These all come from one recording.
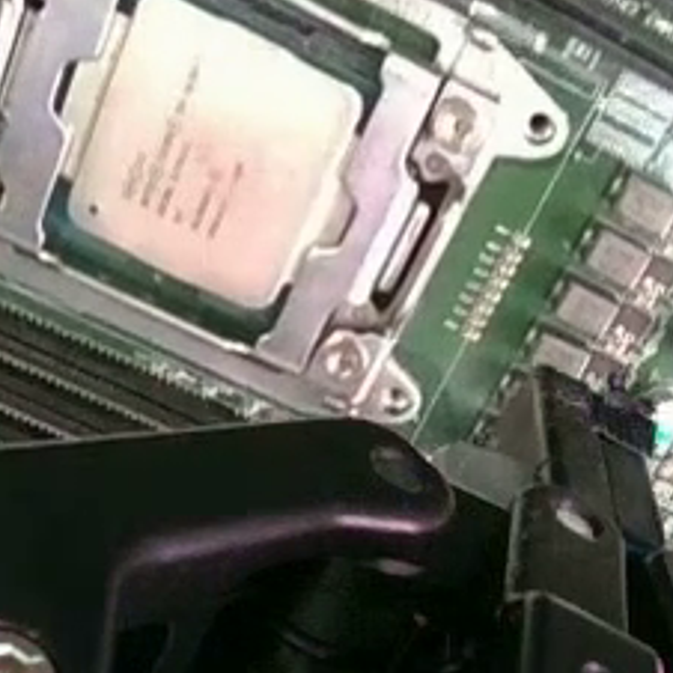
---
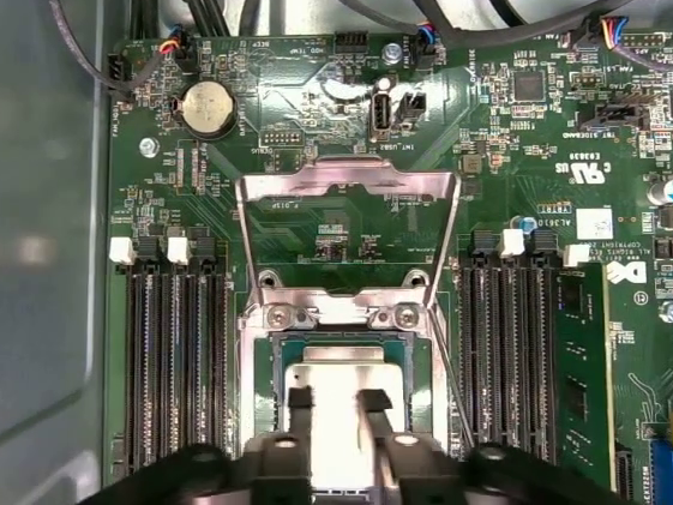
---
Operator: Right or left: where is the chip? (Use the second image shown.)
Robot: Right
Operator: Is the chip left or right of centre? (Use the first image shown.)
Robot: Left
